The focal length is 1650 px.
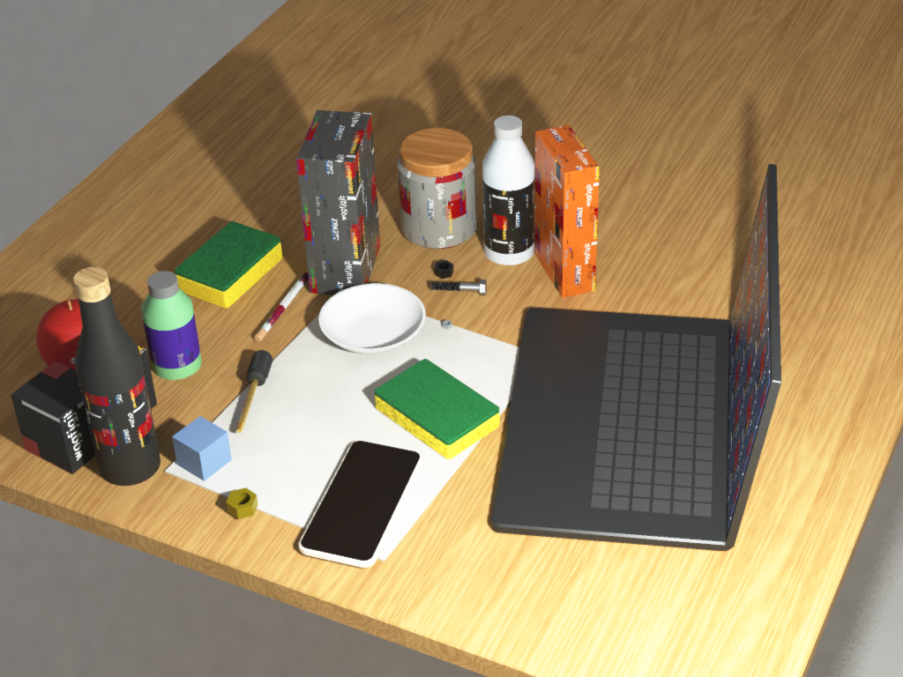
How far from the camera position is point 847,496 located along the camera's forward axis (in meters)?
1.554

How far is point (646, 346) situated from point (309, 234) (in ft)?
1.238

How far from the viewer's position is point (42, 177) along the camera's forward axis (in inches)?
140.20

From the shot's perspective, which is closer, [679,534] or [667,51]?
[679,534]

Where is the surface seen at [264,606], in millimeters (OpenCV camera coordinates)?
(-296, 422, 2601)

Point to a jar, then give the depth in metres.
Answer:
[437,188], 1.815 metres

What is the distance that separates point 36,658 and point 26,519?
30.8cm

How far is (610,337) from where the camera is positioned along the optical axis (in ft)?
5.660

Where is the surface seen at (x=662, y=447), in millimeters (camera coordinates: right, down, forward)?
(204, 105, 1594)

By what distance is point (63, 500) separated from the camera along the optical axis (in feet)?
5.181

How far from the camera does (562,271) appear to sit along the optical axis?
1.776 metres

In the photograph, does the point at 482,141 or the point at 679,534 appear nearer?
the point at 679,534

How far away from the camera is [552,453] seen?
1593 millimetres

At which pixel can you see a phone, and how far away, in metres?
[361, 503], 1.549 metres

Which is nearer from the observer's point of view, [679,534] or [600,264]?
[679,534]

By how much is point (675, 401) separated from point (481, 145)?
532 millimetres

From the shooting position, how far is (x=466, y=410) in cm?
162.1

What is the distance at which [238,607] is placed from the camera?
8.529 feet

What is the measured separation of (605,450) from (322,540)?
289 mm
